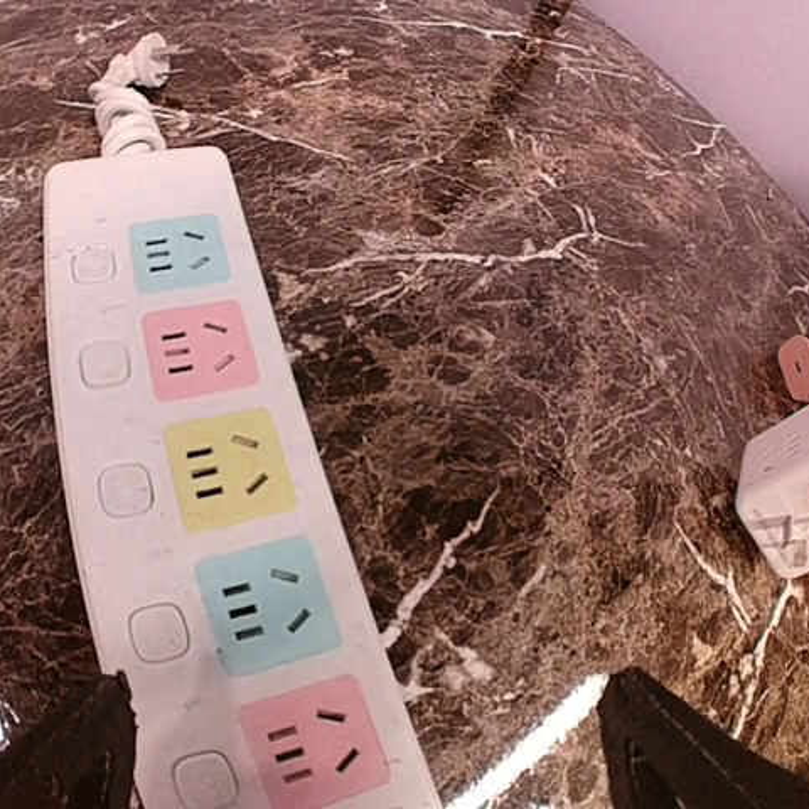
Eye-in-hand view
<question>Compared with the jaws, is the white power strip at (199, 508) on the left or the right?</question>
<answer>The white power strip at (199, 508)? left.</answer>
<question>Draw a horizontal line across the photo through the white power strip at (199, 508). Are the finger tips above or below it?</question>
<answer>In the photo, the finger tips are below the white power strip at (199, 508).</answer>
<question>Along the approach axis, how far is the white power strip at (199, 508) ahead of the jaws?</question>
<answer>7.0 centimetres in the pointing direction.</answer>
